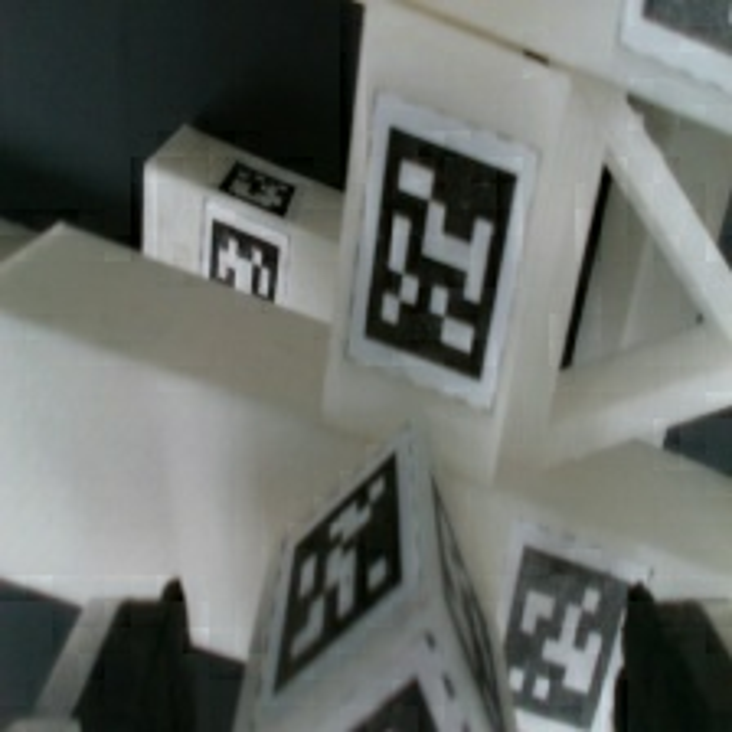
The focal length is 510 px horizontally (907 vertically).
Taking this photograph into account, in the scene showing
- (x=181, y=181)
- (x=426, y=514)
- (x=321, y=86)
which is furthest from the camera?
(x=321, y=86)

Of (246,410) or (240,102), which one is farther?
(240,102)

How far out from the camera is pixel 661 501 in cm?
10.5

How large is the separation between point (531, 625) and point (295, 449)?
0.048 metres

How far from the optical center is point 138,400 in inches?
3.44

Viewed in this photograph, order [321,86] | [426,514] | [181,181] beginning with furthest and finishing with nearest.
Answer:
[321,86] → [181,181] → [426,514]

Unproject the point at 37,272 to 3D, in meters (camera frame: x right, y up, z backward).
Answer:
(-0.062, 0.009, -0.095)

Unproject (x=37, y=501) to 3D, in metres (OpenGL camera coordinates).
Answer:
(-0.059, -0.014, -0.092)

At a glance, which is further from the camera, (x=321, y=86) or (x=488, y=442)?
(x=321, y=86)

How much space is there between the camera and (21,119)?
0.592 ft

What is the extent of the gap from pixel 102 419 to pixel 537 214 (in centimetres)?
7.5

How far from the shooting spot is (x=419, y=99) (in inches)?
3.08

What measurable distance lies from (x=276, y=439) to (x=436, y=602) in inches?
1.47

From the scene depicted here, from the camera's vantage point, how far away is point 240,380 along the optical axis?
0.297ft

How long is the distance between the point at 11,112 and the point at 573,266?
0.618 ft

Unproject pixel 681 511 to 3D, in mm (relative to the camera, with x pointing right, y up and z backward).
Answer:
(63, -17, -105)

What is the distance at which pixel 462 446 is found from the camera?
90 mm

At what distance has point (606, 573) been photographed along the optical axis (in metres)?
0.094

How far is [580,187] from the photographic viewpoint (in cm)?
8.8

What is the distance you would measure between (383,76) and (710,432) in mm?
177

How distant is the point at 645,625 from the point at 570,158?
4.3 centimetres

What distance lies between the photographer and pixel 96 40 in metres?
0.174
